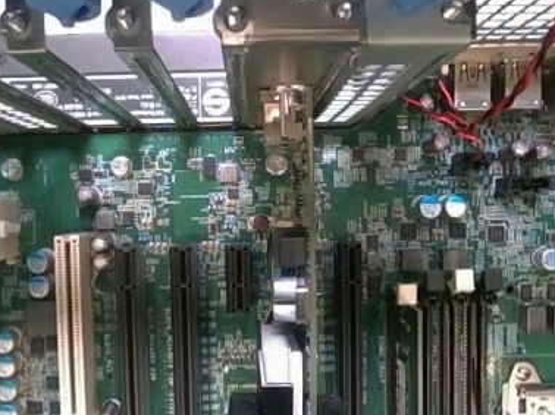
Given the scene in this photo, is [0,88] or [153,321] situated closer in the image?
[0,88]

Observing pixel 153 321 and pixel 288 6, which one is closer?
pixel 288 6

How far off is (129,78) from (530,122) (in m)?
0.15

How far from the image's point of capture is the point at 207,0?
10.1 centimetres

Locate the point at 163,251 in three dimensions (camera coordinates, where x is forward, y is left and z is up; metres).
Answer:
(0.215, 0.043, -0.017)

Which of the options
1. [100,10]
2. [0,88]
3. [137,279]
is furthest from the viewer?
[137,279]

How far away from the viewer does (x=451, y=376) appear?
0.720ft

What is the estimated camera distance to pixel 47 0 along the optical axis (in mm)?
96

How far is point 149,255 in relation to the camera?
214mm

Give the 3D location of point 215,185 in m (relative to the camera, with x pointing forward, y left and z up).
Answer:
(0.216, 0.023, 0.008)

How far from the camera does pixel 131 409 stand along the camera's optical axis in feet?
0.69

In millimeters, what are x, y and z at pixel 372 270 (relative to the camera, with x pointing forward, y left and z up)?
(218, -35, -24)

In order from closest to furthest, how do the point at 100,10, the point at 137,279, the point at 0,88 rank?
the point at 100,10 < the point at 0,88 < the point at 137,279

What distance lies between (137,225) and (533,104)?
14.6 cm

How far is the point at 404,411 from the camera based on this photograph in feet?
0.72

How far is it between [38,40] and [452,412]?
0.19 metres

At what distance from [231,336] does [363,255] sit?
58mm

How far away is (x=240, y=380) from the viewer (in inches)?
8.53

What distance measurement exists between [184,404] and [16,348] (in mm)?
66

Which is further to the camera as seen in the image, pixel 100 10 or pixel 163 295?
pixel 163 295

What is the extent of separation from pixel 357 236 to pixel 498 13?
0.09 metres

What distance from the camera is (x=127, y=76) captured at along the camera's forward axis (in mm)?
137

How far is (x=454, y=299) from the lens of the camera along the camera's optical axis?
0.21m
